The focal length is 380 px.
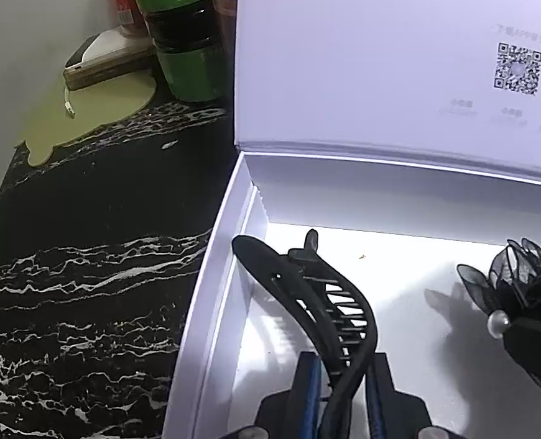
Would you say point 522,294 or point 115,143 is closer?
point 522,294

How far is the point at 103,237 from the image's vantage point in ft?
0.752

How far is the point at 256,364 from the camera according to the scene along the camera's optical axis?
0.545 feet

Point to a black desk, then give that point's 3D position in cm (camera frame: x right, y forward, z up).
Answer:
(63, 309), at (-13.0, 20.6, -5.0)

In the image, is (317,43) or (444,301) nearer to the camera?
(317,43)

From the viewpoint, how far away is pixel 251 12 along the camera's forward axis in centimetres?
13.9

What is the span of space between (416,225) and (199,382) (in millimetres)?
125

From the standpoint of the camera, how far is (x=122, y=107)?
301mm

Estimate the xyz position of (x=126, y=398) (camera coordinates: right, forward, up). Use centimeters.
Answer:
(-7.8, 17.1, -8.8)

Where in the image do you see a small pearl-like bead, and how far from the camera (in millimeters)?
(497,321), 119 millimeters

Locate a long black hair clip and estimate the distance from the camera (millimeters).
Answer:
(321, 315), 123 millimeters

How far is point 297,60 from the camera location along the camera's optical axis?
5.59 inches

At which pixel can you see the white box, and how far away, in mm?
[206, 335], 136 mm

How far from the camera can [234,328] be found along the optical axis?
0.160 meters

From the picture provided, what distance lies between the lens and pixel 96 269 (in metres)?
0.217

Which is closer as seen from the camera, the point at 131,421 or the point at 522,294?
the point at 522,294

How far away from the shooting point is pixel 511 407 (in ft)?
0.430

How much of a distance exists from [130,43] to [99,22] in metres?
0.088

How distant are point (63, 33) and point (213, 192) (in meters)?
0.302

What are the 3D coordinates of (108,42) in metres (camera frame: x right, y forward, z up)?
(-0.163, 0.319, 0.172)

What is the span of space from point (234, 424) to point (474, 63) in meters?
0.181

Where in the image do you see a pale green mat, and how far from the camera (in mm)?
(88, 113), 308 mm
